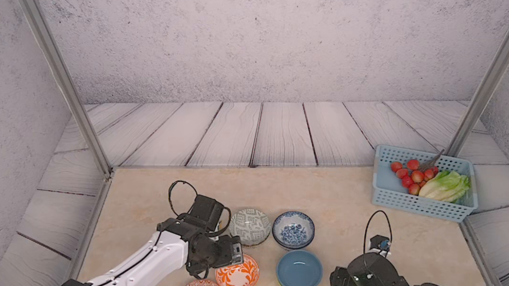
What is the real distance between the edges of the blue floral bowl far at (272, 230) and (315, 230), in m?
0.12
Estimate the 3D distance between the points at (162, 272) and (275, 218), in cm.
48.8
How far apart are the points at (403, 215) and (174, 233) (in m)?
0.76
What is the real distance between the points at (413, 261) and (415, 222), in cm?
13.6
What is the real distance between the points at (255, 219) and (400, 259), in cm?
42.4
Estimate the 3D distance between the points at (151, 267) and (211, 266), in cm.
26.5
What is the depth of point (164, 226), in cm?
64.8
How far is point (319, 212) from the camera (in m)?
1.12
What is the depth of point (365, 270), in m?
0.59
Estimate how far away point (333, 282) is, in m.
0.72
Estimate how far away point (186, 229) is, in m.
0.65
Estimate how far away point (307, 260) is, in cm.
92.2
